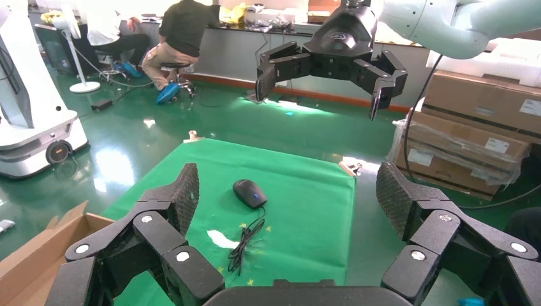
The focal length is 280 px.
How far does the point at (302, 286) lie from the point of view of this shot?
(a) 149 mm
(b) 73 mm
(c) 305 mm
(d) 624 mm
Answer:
b
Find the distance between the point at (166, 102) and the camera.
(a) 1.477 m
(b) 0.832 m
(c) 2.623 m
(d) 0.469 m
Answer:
c
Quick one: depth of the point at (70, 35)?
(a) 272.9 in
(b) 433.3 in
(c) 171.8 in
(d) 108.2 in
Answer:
d
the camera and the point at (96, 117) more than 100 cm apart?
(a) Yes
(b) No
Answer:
a
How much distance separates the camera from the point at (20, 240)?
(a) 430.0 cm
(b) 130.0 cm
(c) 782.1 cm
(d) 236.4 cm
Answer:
b
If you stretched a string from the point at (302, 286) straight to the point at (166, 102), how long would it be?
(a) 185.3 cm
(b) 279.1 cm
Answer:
b
